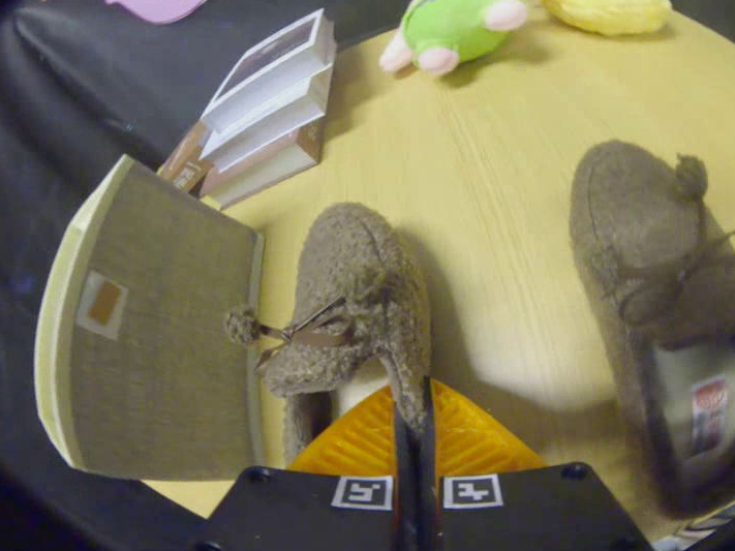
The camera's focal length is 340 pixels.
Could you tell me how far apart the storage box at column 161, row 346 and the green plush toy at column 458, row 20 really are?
401 millimetres
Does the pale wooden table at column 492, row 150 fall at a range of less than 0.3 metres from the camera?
yes
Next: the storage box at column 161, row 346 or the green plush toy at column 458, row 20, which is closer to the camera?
the storage box
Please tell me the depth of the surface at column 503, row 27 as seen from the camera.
211 millimetres
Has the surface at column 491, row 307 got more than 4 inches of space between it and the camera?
yes
